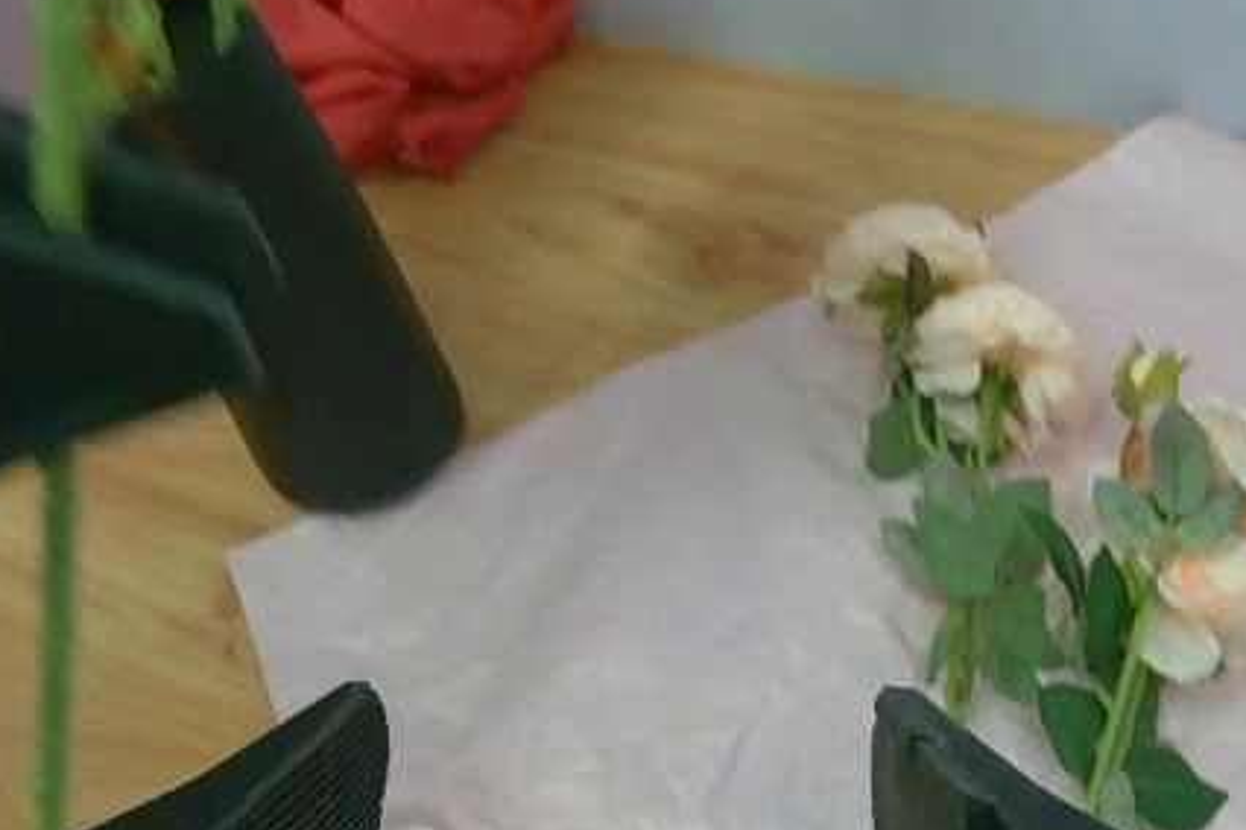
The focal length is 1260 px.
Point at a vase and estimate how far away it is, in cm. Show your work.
Position in the image: (349, 416)
Edge pixels: (164, 23), (392, 500)
Span in the image = sqrt((392 - 164)^2 + (500 - 23)^2) = 529 px
True span ≈ 21.5 cm
Depth = focal length * true span / span in the image = 1260 * 21.5 / 529 = 51.2 cm
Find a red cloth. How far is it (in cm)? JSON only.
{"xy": [419, 7], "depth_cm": 69.3}
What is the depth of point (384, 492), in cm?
56.1
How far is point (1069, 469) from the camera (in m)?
0.531
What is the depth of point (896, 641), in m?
0.494
